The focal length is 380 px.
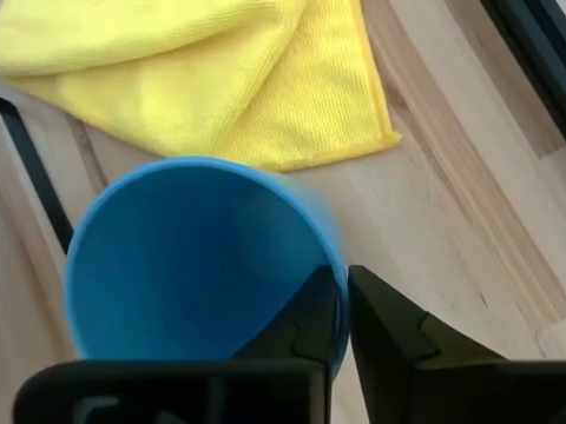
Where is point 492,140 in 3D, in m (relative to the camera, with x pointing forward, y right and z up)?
(0.198, 0.112, 0.038)

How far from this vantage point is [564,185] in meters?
0.188

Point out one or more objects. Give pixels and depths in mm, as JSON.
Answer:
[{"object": "blue cup", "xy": [190, 265], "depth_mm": 151}]

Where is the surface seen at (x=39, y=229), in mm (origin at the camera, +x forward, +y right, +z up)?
(251, -152, -11)

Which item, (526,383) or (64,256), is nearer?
(526,383)

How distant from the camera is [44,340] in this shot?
0.800 ft

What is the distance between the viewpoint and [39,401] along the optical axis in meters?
0.039

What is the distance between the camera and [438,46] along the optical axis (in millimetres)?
208

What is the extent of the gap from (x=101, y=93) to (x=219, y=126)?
87 mm

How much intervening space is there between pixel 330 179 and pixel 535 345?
136mm

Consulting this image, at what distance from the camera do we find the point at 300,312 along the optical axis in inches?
2.98

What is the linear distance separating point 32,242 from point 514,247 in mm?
284

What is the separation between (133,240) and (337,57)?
0.152m

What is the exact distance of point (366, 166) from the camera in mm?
211

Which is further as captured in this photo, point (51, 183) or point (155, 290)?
point (51, 183)

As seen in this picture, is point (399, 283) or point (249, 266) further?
point (399, 283)

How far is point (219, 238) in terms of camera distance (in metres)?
0.163

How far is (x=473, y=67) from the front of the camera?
0.667ft
